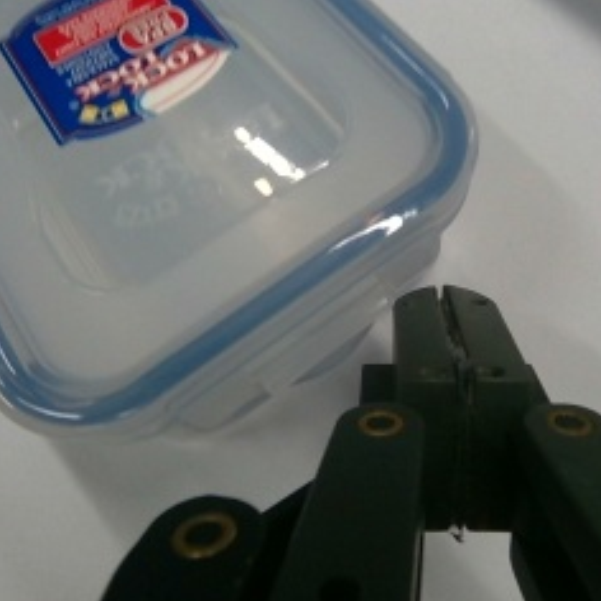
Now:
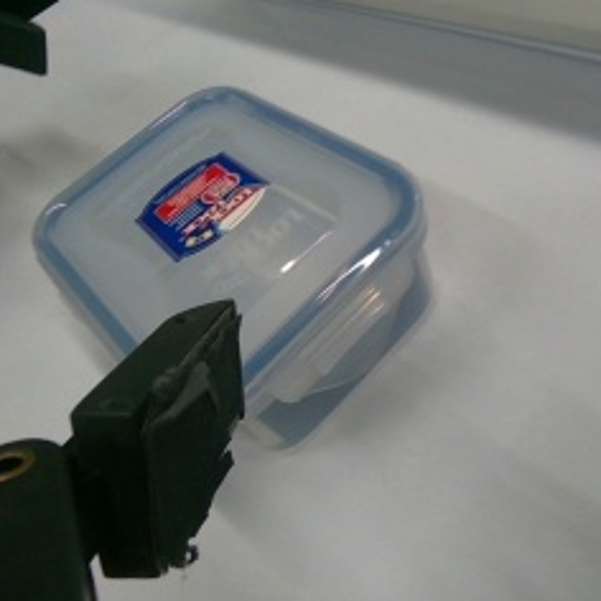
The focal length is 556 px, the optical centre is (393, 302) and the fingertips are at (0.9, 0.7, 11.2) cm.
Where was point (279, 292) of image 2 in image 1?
[227, 249]
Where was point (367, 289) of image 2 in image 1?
[370, 277]
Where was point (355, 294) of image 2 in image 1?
[350, 282]
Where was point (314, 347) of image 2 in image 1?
[270, 357]
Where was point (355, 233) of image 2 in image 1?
[365, 177]
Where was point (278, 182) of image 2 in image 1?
[253, 48]
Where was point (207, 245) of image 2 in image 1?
[116, 130]
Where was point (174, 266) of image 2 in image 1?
[55, 152]
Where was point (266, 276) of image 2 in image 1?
[208, 214]
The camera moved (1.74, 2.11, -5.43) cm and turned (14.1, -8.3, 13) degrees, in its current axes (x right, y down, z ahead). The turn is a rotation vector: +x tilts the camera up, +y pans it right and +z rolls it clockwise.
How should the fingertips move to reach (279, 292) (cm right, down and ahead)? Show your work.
In image 1: (227, 249)
Lens distortion: small
With the camera's turn undone = (227, 249) rotated by (-14.1, 8.3, -13) degrees = (318, 414)
Shift in y = 414 - 292 = 122 px
Pixels from centre = 414 - 302 = 112 px
Depth = (focal length · move down - pixels from centre · move ahead) / shift = (556 · 2.11 - 112 · (-5.43)) / 122 = (1173.16 - (-608.16)) / 122 = 1781.32 / 122 = 14.6 cm
Right of the camera = (x - centre x) · depth / focal length = (279 - 393) · 14.6 / 556 = -3.0 cm
Down from the camera = (y - centre y) · depth / focal length = (292 - 302) · 14.6 / 556 = -0.3 cm
Offset = (right, down, depth) - fingertips = (-3.0, -0.3, 14.6) - (0.9, 0.7, 11.2) = (-3.9, -1.0, 3.4) cm
Between the fingers? no
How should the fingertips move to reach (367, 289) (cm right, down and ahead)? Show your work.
In image 1: (370, 277)
Lens distortion: small
With the camera's turn undone = (370, 277) rotated by (-14.1, 8.3, -13) degrees = (461, 411)
Shift in y = 411 - 289 = 122 px
Pixels from centre = 411 - 302 = 109 px
Depth = (focal length · move down - pixels from centre · move ahead) / shift = (556 · 2.11 - 109 · (-5.43)) / 122 = (1173.16 - (-591.87)) / 122 = 1765.03 / 122 = 14.5 cm
Right of the camera = (x - centre x) · depth / focal length = (367 - 393) · 14.5 / 556 = -0.7 cm
Down from the camera = (y - centre y) · depth / focal length = (289 - 302) · 14.5 / 556 = -0.3 cm
Offset = (right, down, depth) - fingertips = (-0.7, -0.3, 14.5) - (0.9, 0.7, 11.2) = (-1.6, -1.0, 3.3) cm
Between the fingers? no
